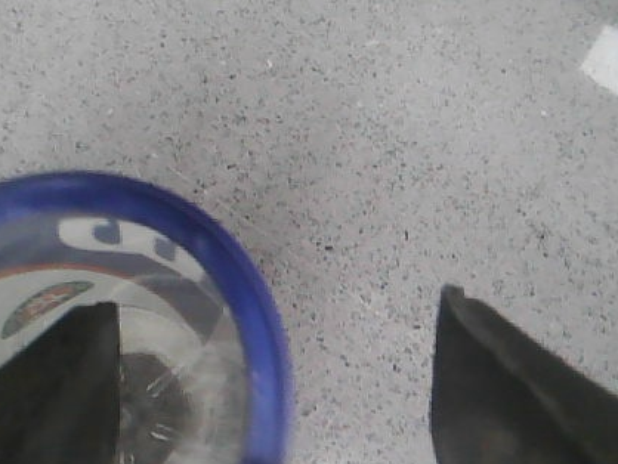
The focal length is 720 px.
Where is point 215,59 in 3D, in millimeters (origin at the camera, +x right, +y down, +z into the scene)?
(-49, -90, 370)

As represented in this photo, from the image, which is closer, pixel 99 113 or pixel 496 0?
pixel 99 113

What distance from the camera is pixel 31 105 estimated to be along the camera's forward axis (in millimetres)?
348

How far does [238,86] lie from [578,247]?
0.625 ft

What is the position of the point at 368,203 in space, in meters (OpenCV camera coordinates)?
(0.030, -0.014, 0.363)

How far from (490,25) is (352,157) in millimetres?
115

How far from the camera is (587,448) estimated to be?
0.249 feet

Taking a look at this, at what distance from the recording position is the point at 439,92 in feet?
1.27

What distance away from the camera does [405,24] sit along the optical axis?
39.4 centimetres

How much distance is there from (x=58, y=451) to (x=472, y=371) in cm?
5.5

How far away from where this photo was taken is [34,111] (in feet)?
1.14

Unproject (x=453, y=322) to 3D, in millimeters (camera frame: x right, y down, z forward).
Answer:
(21, 13, 110)

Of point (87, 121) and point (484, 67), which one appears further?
point (484, 67)

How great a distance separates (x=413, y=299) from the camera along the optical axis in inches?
13.91

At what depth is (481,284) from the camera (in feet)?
1.18

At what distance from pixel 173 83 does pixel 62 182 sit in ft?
0.48

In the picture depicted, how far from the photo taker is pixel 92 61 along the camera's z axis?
0.36 meters

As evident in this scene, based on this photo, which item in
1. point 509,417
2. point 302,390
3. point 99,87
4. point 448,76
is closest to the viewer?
point 509,417

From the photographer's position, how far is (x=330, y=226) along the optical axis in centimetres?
35.6

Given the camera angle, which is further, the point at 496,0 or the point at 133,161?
the point at 496,0

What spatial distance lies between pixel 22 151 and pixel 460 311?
11.23 inches

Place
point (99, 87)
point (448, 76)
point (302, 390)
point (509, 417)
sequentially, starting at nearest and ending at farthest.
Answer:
point (509, 417), point (302, 390), point (99, 87), point (448, 76)

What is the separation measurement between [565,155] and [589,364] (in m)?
0.11
